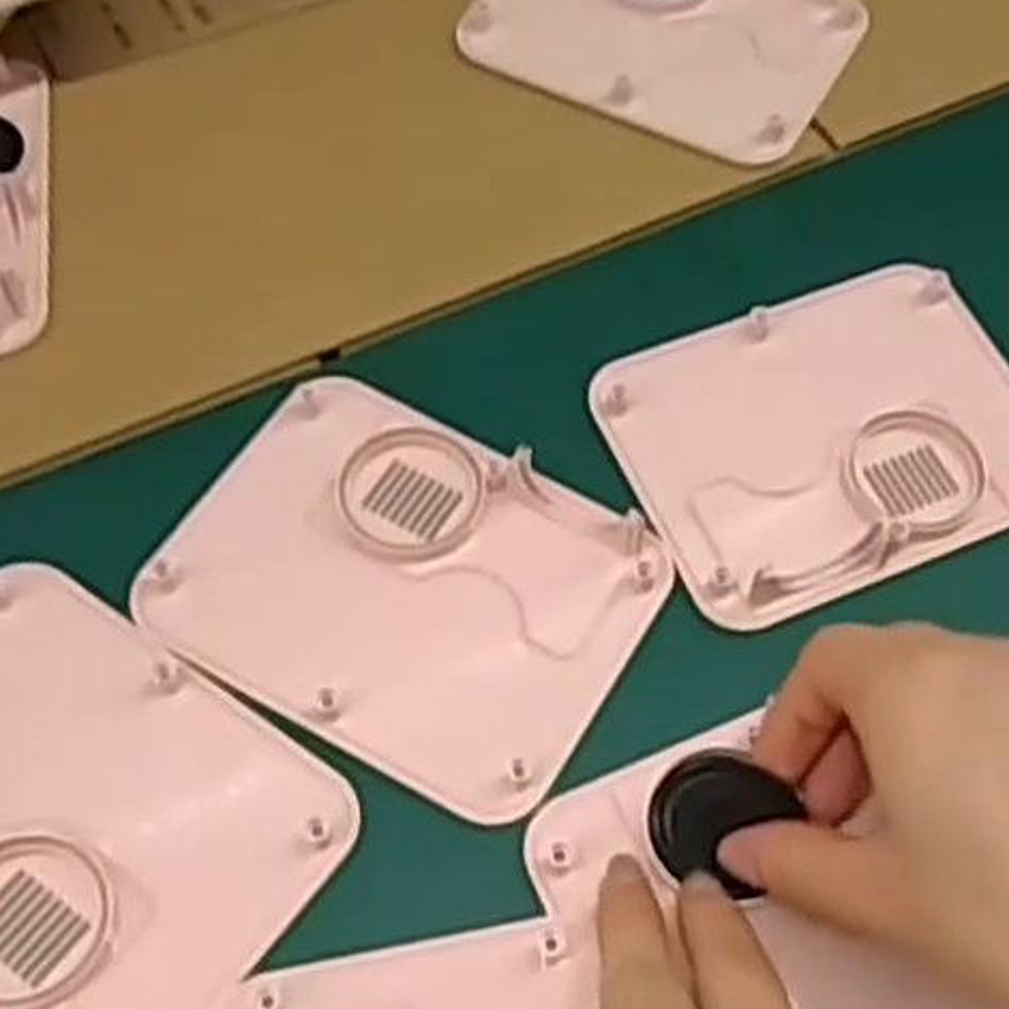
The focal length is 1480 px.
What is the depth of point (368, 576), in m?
0.401
